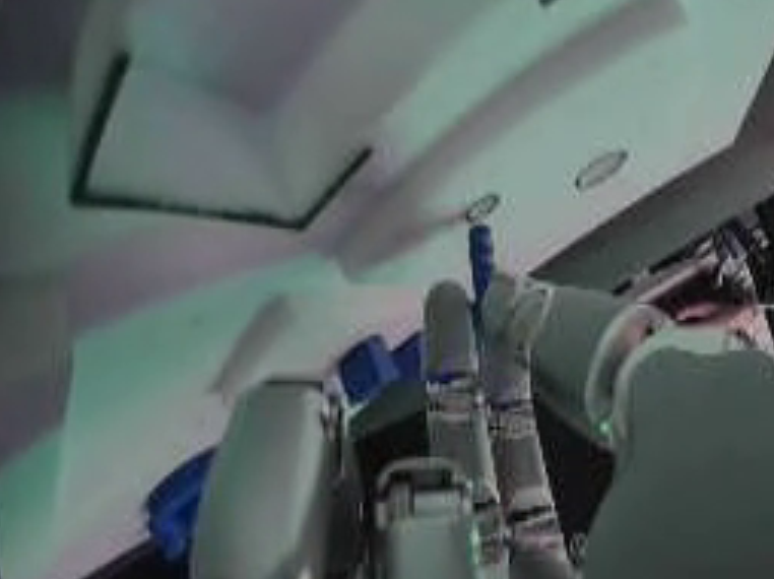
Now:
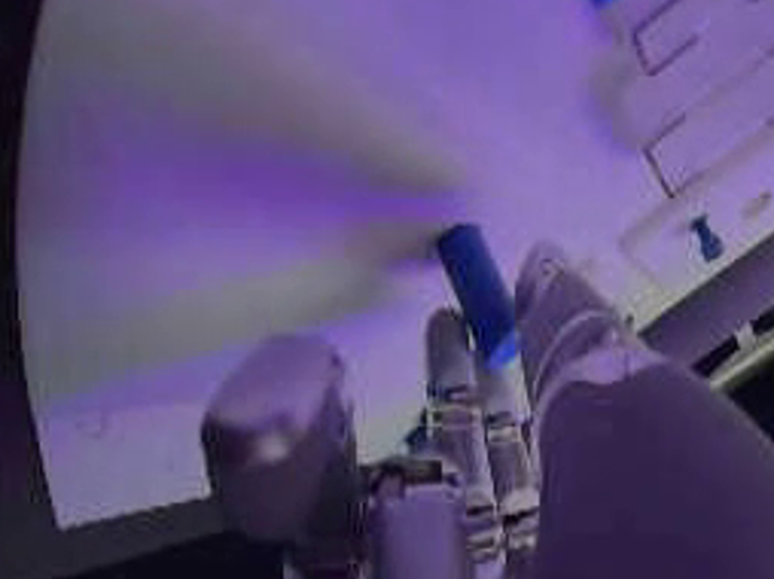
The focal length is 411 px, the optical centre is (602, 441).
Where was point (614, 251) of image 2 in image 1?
[320, 284]
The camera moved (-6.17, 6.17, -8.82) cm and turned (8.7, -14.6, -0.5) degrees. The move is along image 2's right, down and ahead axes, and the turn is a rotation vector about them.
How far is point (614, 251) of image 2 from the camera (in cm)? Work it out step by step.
Same point in image 1: (320, 284)
Lens distortion: too large to triangulate
Depth ≈ 21.4 cm
